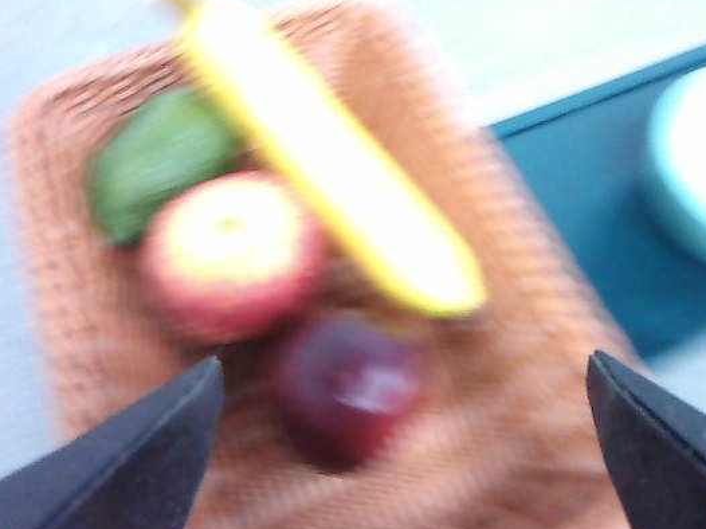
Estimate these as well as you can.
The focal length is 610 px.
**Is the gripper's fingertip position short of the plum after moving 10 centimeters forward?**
No

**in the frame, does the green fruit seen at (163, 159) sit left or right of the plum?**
Left

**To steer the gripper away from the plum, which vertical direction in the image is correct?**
Up

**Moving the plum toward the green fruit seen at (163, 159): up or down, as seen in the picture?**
Up

